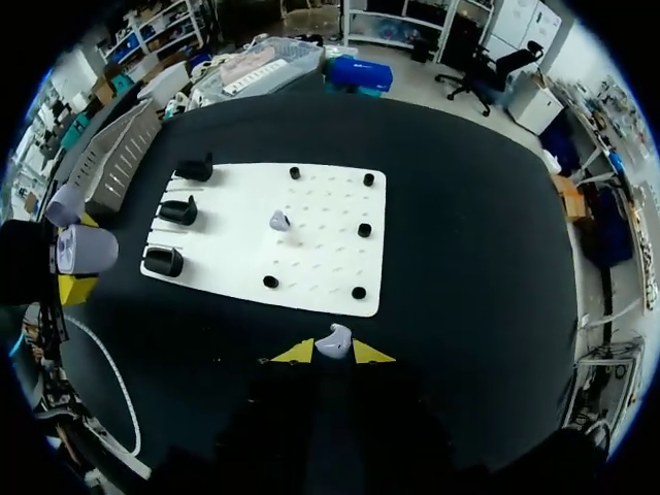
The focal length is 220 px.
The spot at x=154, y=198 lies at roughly 242 mm from the camera.
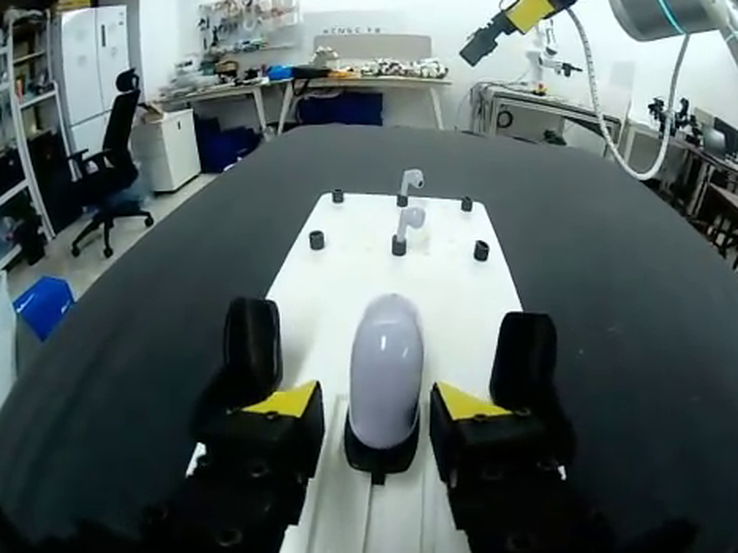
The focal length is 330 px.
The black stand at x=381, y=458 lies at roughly 100 mm from the camera.
